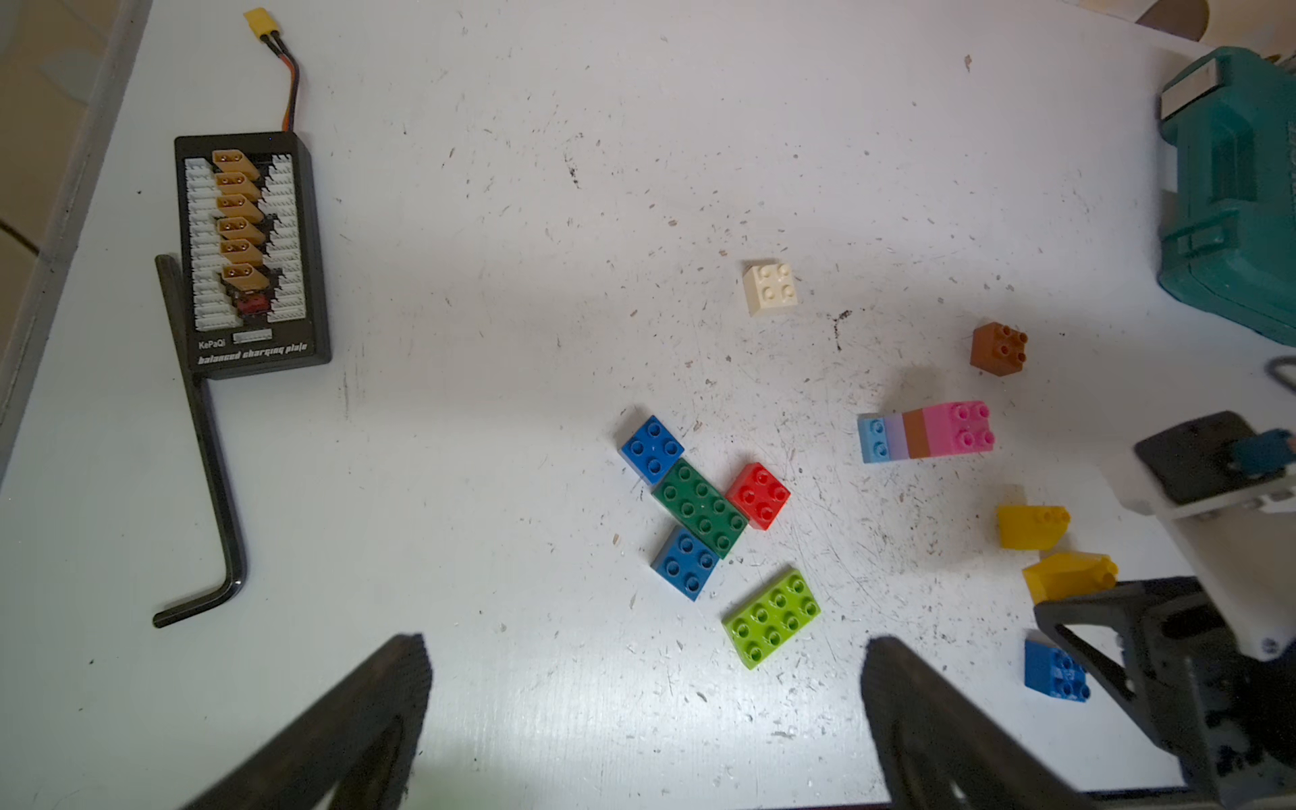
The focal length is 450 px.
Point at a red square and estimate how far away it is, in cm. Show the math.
Location: (758, 493)
Edges: (738, 477), (777, 513)
Apparent span = sqrt((777 - 738)^2 + (513 - 477)^2) = 53 px
Real span ≈ 3.4 cm
Distance = focal length * real span / apparent span = 450 * 3.4 / 53 = 28.9 cm
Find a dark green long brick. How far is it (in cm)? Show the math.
Location: (686, 493)
Edges: (666, 475), (736, 540)
Apparent span = sqrt((736 - 666)^2 + (540 - 475)^2) = 96 px
Real span ≈ 6.3 cm
Distance = focal length * real span / apparent span = 450 * 6.3 / 96 = 29.5 cm
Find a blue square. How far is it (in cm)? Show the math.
Location: (650, 451)
Edges: (635, 433), (670, 469)
Apparent span = sqrt((670 - 635)^2 + (469 - 433)^2) = 50 px
Real span ≈ 3.2 cm
Distance = focal length * real span / apparent span = 450 * 3.2 / 50 = 28.8 cm
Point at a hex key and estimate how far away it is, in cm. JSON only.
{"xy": [169, 268], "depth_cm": 27.6}
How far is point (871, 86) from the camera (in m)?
0.414
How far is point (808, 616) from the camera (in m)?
0.305
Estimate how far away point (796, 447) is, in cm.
33.7
